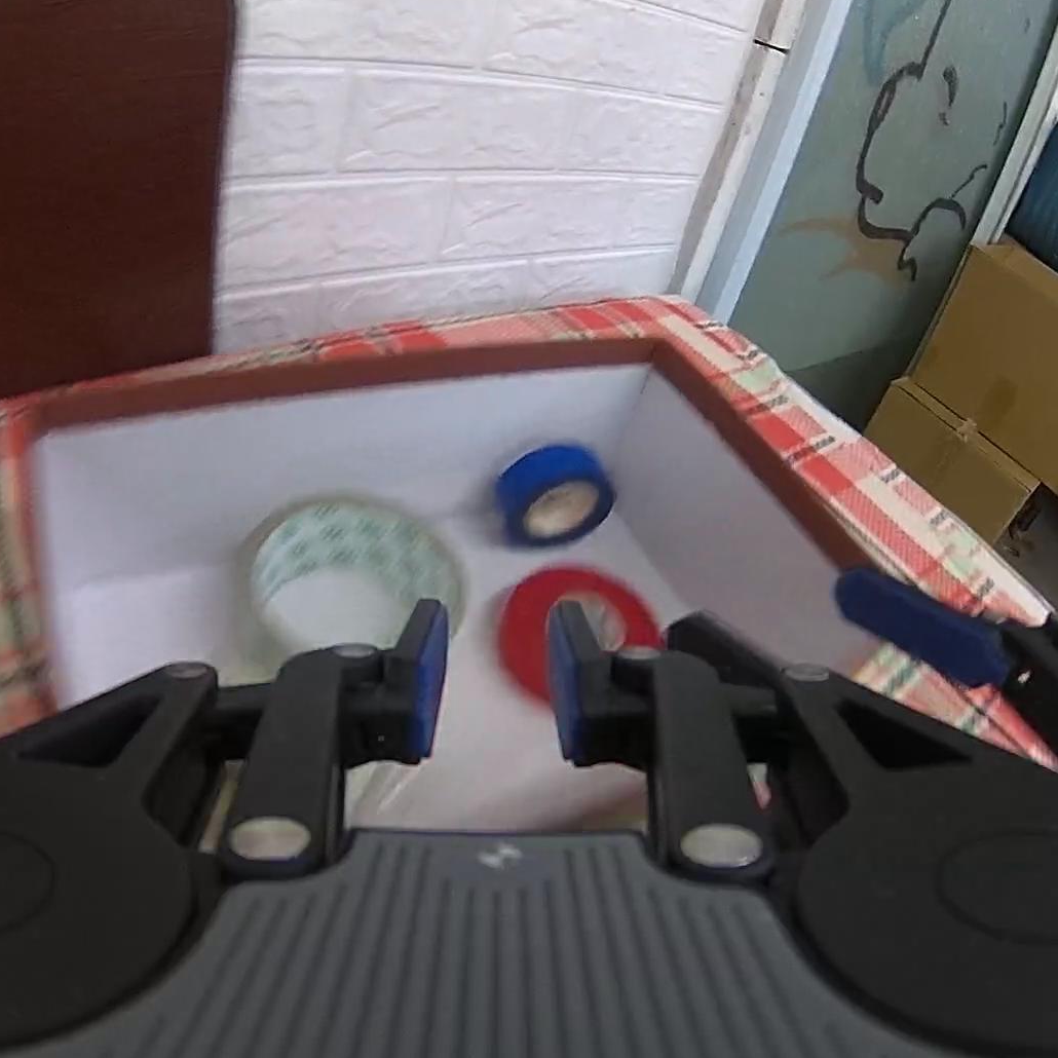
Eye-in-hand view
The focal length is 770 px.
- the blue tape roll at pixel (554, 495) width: 53 millimetres
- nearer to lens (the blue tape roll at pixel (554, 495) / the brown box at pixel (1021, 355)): the blue tape roll
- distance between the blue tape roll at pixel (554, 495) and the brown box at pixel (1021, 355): 1101 millimetres
